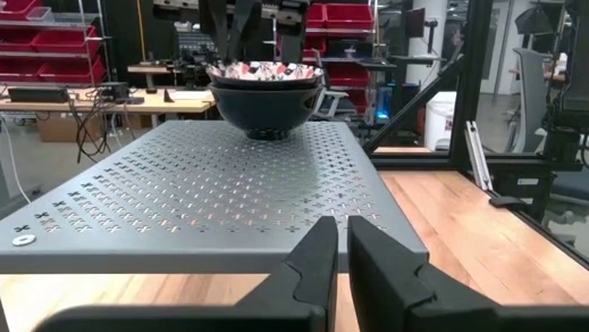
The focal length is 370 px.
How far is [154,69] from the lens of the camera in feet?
13.739

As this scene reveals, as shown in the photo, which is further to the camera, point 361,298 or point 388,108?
point 388,108

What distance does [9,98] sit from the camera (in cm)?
205.4

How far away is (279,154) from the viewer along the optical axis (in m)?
0.341

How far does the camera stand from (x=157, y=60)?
459.3 cm

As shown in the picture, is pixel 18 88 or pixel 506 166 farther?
pixel 18 88

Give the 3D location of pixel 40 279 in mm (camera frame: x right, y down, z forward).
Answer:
(-280, 125, 411)

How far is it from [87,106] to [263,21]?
5.908ft

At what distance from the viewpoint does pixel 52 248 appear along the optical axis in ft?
0.599

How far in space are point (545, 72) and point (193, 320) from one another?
8.222 feet

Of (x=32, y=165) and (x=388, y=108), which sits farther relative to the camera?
(x=388, y=108)

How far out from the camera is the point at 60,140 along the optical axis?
375.7cm

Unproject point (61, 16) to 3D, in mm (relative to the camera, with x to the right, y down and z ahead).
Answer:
(-2720, -1746, 4410)

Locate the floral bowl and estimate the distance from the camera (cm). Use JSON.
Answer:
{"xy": [267, 98], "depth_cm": 33.8}

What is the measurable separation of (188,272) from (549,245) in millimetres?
504

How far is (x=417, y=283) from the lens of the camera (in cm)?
6.5

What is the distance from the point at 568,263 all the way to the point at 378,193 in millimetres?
358

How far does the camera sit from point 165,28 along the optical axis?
458.7 cm
